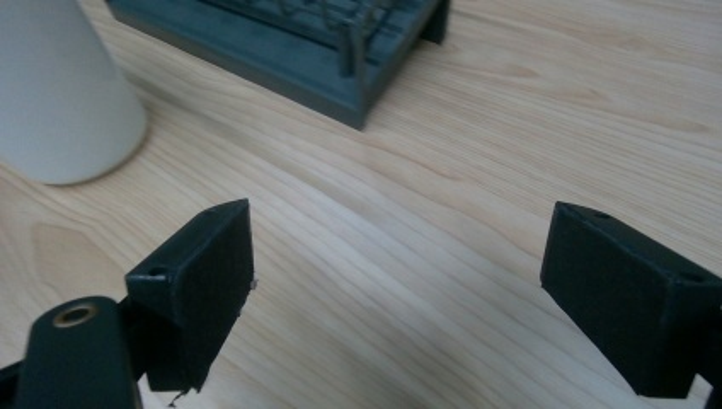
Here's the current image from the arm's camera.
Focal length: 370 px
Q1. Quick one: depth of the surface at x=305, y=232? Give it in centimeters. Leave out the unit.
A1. 16.0

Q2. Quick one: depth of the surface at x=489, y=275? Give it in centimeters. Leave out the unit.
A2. 14.4

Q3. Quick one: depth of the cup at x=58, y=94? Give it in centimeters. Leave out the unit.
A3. 15.0

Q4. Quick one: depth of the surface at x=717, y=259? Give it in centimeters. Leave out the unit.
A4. 14.3

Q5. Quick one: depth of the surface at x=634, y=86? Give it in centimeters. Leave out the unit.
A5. 20.3

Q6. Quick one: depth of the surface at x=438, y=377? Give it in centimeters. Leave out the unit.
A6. 12.4

